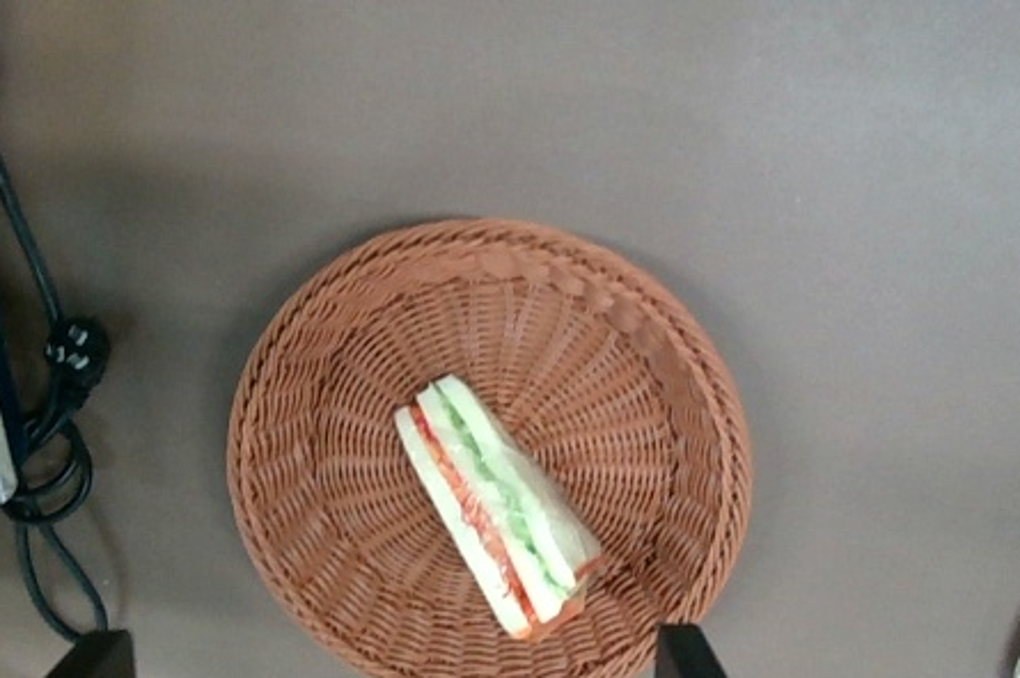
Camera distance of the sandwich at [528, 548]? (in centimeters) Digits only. 44.3
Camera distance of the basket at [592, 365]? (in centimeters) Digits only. 51.3
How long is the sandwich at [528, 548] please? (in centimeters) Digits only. 14.7
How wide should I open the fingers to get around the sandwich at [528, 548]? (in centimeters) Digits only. 6.2
